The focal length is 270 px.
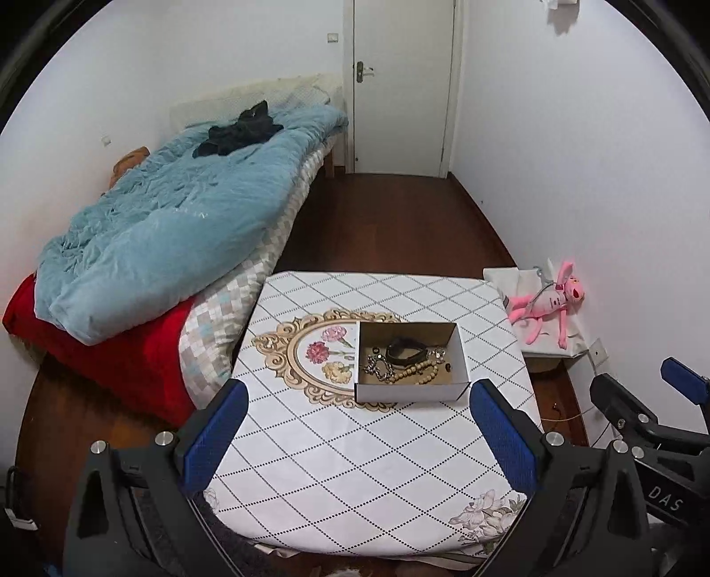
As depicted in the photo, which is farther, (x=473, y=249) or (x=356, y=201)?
(x=356, y=201)

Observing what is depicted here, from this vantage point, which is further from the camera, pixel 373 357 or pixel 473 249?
pixel 473 249

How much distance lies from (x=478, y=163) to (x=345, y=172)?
47.38 inches

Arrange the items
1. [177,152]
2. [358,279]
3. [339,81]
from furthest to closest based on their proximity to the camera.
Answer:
[339,81] → [177,152] → [358,279]

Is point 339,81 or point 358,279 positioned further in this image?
point 339,81

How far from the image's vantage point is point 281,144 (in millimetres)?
1045

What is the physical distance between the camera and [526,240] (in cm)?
116.3

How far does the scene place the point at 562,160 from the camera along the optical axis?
2.534 ft

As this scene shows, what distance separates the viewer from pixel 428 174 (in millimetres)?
2305

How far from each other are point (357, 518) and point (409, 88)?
2.525 meters

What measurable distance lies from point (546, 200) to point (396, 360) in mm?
1071

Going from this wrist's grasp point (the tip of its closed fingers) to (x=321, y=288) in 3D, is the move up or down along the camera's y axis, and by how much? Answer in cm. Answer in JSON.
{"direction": "up", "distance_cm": 6.5}

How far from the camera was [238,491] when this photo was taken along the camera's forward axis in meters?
0.318

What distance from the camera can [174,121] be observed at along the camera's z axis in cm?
171.0

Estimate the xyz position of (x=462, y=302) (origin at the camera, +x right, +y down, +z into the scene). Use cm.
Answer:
(24.3, 0.2, 59.8)

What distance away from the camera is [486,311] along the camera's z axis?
1.895ft

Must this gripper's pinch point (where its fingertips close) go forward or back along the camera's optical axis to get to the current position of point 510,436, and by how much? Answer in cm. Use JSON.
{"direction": "back", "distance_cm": 5.8}

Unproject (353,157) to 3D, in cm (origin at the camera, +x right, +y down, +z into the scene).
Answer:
(-3.1, -129.2, 221.1)

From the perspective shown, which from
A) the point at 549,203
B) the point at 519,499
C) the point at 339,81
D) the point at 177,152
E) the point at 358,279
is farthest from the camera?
the point at 339,81

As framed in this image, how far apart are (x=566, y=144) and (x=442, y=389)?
110.4cm

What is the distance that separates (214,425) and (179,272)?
51.5 cm

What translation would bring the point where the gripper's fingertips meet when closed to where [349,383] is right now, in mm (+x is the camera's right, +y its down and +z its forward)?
(-13, 109, 331)

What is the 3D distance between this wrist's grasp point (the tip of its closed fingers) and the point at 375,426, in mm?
325

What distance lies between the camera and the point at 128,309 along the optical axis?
400 millimetres

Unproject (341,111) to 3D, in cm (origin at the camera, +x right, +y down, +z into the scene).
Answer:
(-10.8, -133.8, 158.0)

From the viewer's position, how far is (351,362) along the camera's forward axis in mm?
492

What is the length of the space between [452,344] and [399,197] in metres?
1.717
